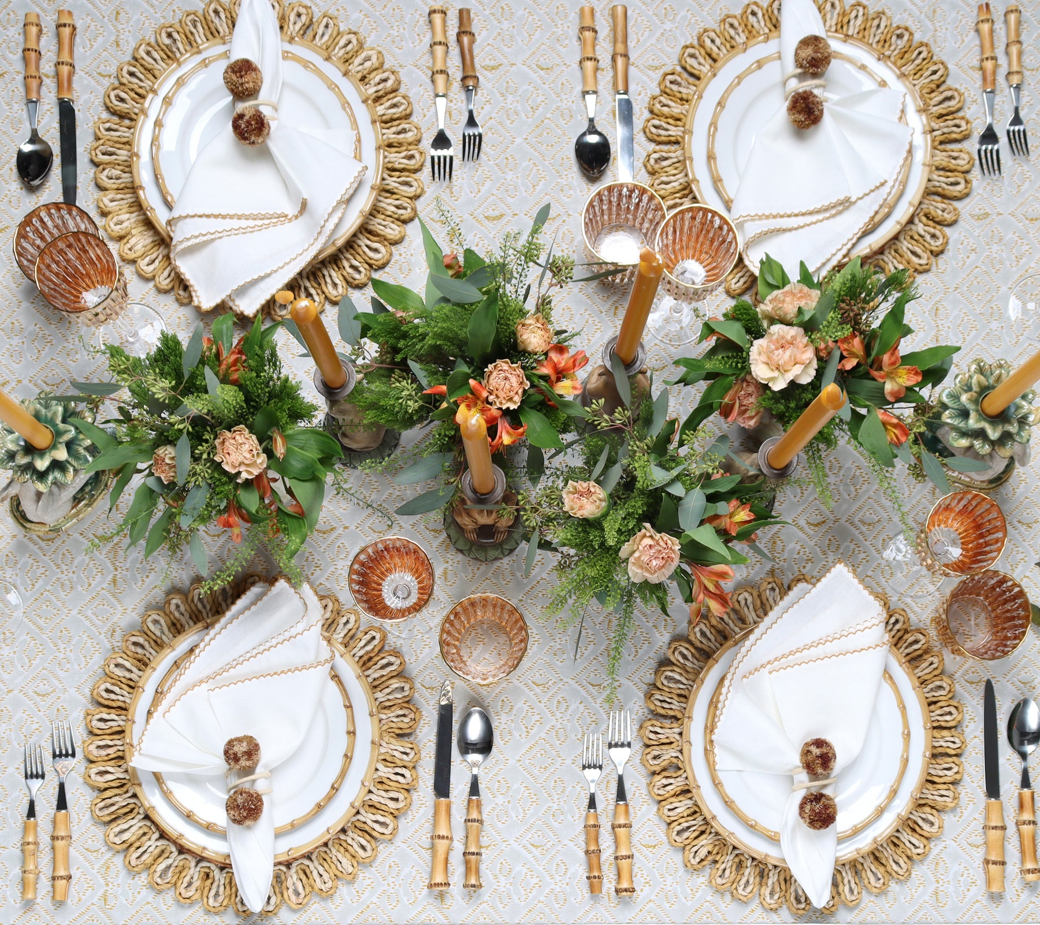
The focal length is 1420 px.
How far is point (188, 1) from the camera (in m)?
1.697
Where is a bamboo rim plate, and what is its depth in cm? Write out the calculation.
Pixel: (859, 783)
Endpoints: (689, 776), (930, 759)
Size in the image = sqrt((930 - 689)^2 + (776 - 759)^2) = 242 px
True size ≈ 27.1 cm
Distance = focal length * true size / size in the image = 1420 * 27.1 / 242 = 159.0 cm
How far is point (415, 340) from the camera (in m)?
1.464
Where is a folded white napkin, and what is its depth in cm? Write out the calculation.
Pixel: (804, 701)
Endpoints: (813, 904), (838, 564)
Size in the image = sqrt((838 - 813)^2 + (904 - 564)^2) = 341 px
True size ≈ 37.5 cm
Distance = focal length * true size / size in the image = 1420 * 37.5 / 341 = 156.2 cm
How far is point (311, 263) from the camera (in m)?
1.648
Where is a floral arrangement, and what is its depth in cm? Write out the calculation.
Pixel: (469, 354)
Endpoints: (398, 512), (548, 208)
Size in the image = sqrt((548 - 398)^2 + (512 - 208)^2) = 339 px
True size ≈ 34.5 cm
Distance = focal length * true size / size in the image = 1420 * 34.5 / 339 = 144.5 cm
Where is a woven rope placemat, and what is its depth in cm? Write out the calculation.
Pixel: (208, 872)
Endpoints: (86, 759), (417, 759)
Size in the image = 417 - 86 = 331 px
True size ≈ 36.8 cm
Distance = focal length * true size / size in the image = 1420 * 36.8 / 331 = 157.9 cm
